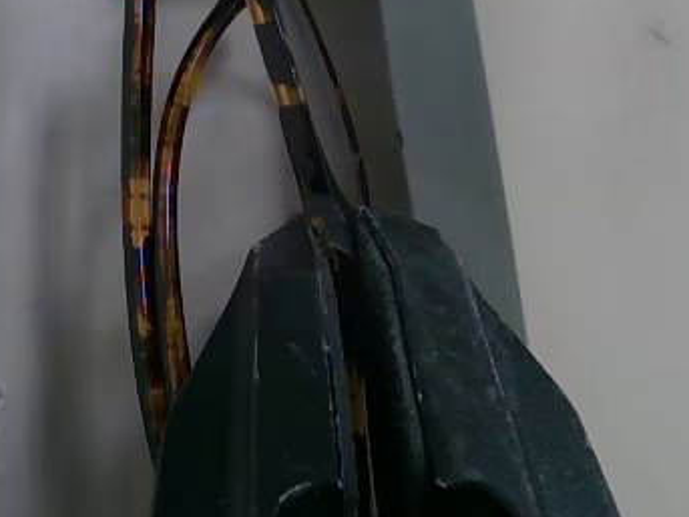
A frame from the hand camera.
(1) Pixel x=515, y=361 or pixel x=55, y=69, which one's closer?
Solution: Pixel x=515, y=361.
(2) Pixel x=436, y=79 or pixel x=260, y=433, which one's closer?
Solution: Pixel x=260, y=433.
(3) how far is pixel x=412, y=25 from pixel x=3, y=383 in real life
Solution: 91 millimeters.
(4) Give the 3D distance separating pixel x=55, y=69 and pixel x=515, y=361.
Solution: 114 millimeters.
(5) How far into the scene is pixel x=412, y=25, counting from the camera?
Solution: 122 millimeters.
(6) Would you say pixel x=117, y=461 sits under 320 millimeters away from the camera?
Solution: Yep.
